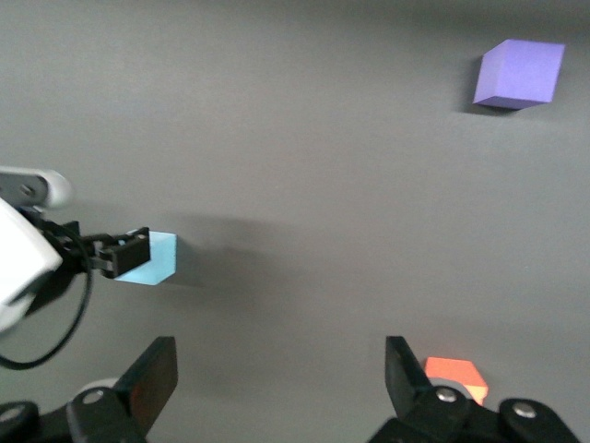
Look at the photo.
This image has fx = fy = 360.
At which pixel can you see an orange block, and how far away, in cm? (456,375), 47.7 cm
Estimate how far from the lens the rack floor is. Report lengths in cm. I can't find the rack floor in this picture.
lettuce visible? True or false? false
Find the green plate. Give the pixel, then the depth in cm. No green plate in view, so I can't say.
